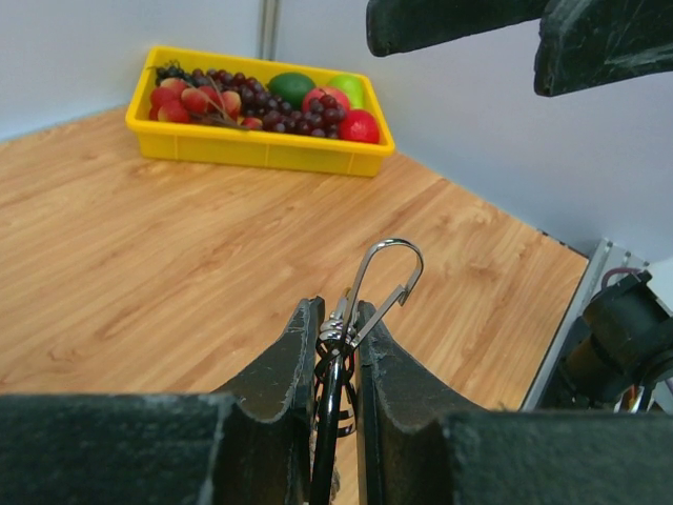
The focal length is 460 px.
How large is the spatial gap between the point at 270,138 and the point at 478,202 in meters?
0.344

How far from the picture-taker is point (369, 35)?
112mm

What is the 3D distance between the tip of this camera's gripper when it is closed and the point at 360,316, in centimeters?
2.3

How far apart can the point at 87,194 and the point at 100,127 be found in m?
0.155

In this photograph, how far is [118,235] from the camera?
529 millimetres

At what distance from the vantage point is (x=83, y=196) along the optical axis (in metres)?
0.562

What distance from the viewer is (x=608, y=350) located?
1.413 ft

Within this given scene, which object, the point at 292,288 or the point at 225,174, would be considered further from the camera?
the point at 225,174

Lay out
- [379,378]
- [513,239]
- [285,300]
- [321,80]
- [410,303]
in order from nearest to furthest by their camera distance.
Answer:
1. [379,378]
2. [285,300]
3. [410,303]
4. [513,239]
5. [321,80]

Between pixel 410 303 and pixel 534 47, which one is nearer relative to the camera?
pixel 410 303

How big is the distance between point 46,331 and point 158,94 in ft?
1.202

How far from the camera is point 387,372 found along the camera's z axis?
8.8 centimetres

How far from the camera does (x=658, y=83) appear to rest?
0.588m

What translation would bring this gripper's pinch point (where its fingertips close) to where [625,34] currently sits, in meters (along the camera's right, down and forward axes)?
(0.049, -0.056, -0.073)

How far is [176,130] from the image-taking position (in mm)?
595

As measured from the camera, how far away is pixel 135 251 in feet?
1.694

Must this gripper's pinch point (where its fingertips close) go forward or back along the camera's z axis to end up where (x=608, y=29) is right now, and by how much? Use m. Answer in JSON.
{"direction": "back", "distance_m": 0.075}

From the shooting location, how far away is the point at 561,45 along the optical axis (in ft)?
0.242

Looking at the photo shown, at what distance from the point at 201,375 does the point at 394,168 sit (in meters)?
0.464

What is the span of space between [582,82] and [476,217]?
0.643 metres

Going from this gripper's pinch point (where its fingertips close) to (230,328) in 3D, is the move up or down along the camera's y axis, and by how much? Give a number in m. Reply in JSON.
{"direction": "down", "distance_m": 0.060}

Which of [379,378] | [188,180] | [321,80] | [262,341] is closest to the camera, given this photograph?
[379,378]

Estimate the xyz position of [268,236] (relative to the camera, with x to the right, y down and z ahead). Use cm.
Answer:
(-8.6, -2.0, 57.6)

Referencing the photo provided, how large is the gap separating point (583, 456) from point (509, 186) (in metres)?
0.806

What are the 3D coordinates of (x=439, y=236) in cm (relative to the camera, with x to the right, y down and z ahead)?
(14.5, -2.3, 64.5)

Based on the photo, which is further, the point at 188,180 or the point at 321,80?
the point at 321,80

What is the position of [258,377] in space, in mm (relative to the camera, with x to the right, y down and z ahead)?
(-15, 23, 85)
